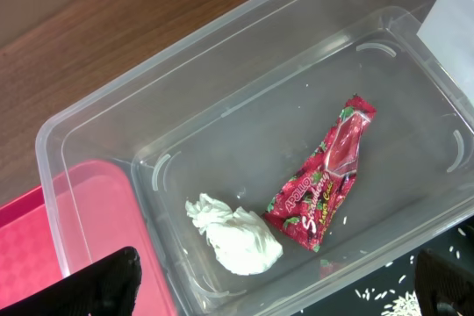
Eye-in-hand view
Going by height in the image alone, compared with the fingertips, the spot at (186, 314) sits lower.
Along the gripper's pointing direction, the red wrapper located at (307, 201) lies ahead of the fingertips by 0.133 meters.
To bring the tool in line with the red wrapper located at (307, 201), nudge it right.
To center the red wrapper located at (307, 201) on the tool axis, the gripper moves 0.026 meters right and 0.064 meters down.
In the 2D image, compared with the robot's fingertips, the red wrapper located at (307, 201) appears higher.
